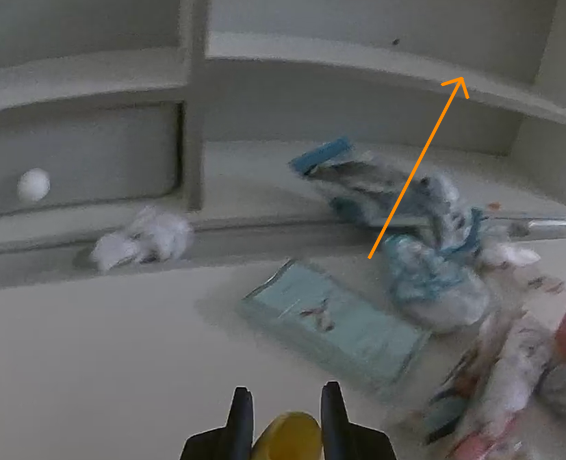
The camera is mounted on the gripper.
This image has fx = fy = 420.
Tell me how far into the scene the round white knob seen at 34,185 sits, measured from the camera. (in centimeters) 27.4 centimetres
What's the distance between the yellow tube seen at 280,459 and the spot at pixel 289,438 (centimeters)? 0.7 centimetres
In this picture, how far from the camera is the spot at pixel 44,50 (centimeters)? 33.6 centimetres
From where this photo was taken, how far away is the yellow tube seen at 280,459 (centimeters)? 11.2 centimetres
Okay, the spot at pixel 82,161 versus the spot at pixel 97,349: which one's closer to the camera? The spot at pixel 97,349
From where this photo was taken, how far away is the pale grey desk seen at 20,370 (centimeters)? 18.8 centimetres
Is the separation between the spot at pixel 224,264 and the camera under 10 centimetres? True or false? False
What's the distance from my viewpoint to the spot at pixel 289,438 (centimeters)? 11.5 centimetres
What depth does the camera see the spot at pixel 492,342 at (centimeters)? 21.6 centimetres
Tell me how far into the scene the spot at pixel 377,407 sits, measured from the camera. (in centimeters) 20.2 centimetres
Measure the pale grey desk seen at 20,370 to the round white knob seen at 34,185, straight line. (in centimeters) 14.6 centimetres
